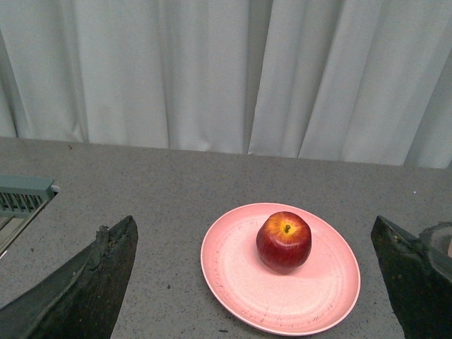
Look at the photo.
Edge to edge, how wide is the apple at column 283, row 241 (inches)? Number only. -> 2.9
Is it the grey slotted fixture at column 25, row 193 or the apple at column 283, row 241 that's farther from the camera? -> grey slotted fixture
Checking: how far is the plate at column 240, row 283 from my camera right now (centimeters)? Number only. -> 39.5
